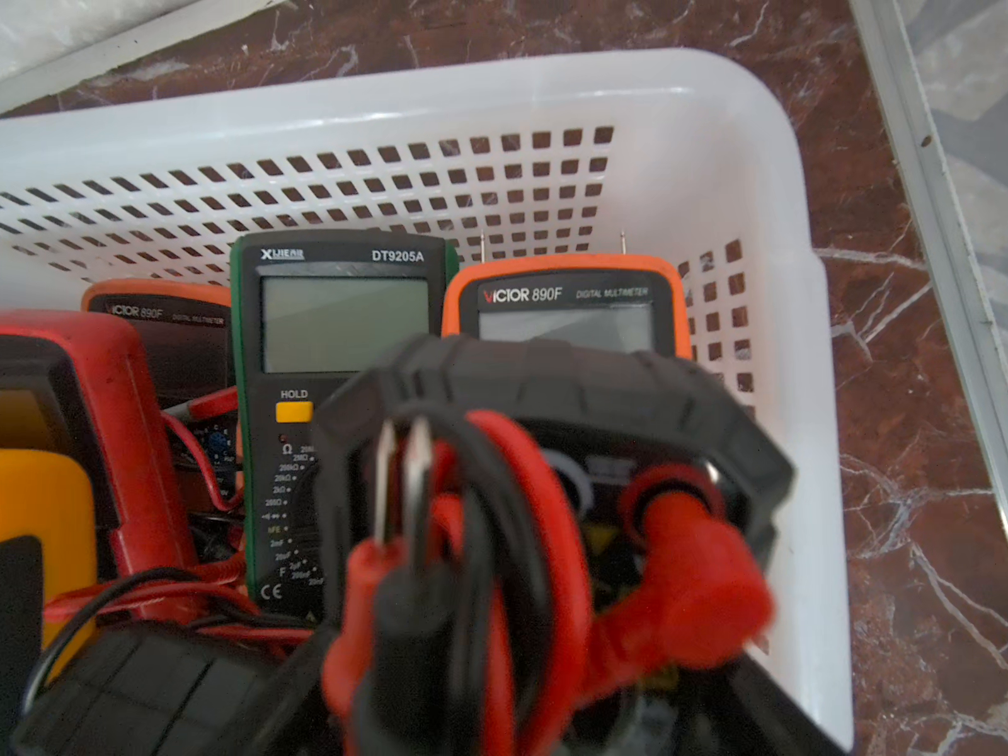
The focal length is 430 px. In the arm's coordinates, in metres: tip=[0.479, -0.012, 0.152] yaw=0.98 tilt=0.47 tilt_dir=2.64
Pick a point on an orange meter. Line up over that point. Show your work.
Orange meter: pixel (569, 295)
Spot straight below the gripper: (530, 479)
Offset right in the picture ≈ 0.014 m
Offset up in the picture ≈ 0.077 m
Picture right, in the arm's axes = (cos(yaw), sin(yaw)) = (cos(0.98), sin(0.98)) = (0.557, 0.830)
Picture up, in the arm's axes = (-sin(yaw), cos(yaw)) = (-0.830, 0.557)
Move = offset right × picture right + offset up × picture up = 0.014 × (0.557, 0.830) + 0.077 × (-0.830, 0.557) = (-0.056, 0.055) m
New position = tip + move = (0.479, -0.012) + (-0.056, 0.055) = (0.423, 0.043) m
Distance to move = √((-0.056)² + 0.055²) = 0.078 m
Already lined up (within 0.02 m)? 0.078 ≥ 0.02, so no
